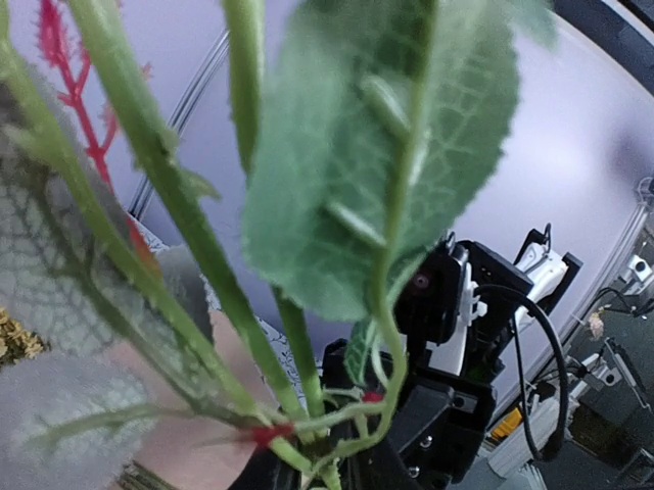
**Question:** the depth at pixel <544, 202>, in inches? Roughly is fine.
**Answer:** 25 inches

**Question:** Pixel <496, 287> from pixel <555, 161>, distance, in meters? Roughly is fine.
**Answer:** 0.59 meters

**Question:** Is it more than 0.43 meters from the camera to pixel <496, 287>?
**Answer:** no

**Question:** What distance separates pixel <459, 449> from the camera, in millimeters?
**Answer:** 153 millimeters

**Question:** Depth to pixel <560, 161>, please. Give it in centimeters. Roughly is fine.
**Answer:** 61 centimeters

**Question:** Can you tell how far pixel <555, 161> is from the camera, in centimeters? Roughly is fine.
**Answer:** 62 centimeters

